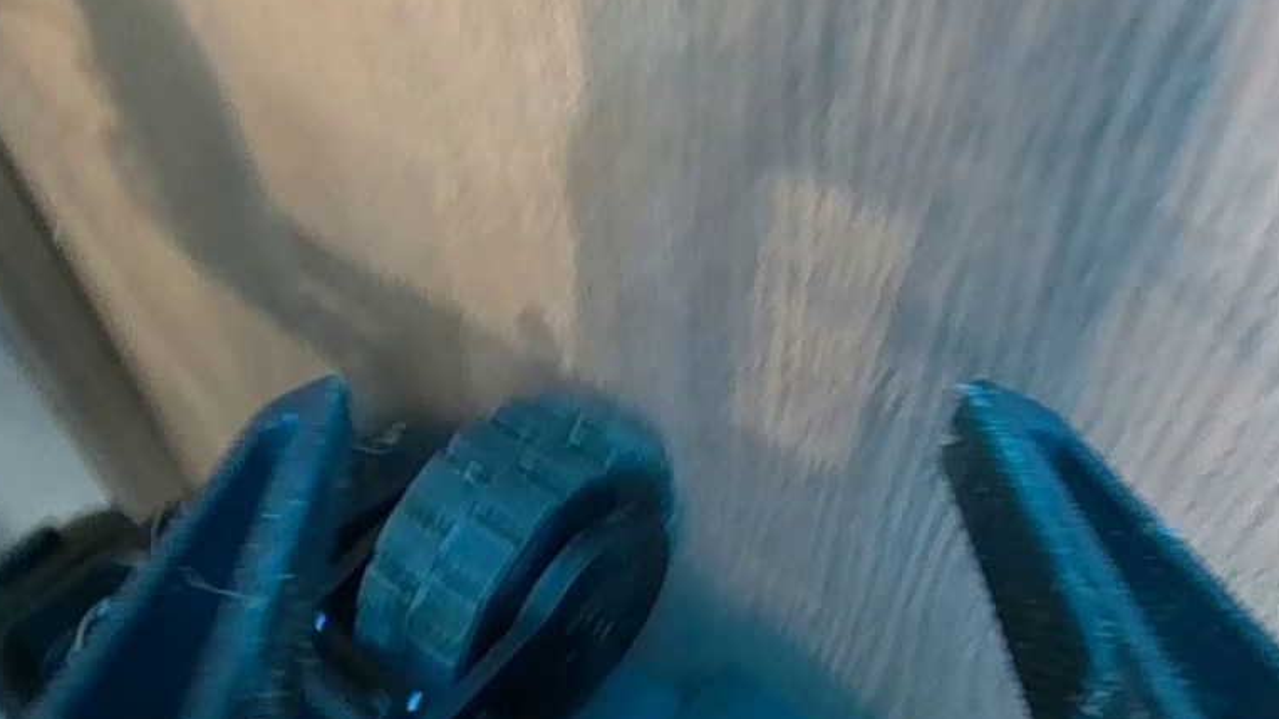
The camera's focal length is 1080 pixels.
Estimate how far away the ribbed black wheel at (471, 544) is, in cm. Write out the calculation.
True size ≈ 13.5 cm
Opposite edges: (357, 637), (626, 420)
Size in the image = √((626 − 357)² + (637 − 420)²) = 346 px
Distance = focal length × true size / size in the image = 1080 × 13.5 / 346 = 42.1 cm
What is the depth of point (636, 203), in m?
0.360
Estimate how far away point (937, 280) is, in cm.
29.3
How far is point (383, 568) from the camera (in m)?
0.397
